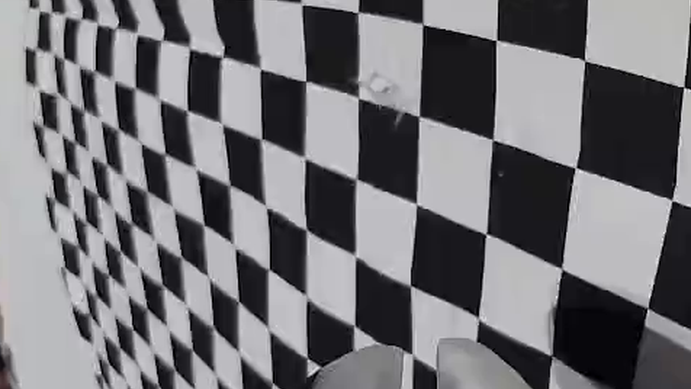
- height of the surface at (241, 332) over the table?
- 0.0 cm
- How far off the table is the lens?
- 11.6 cm
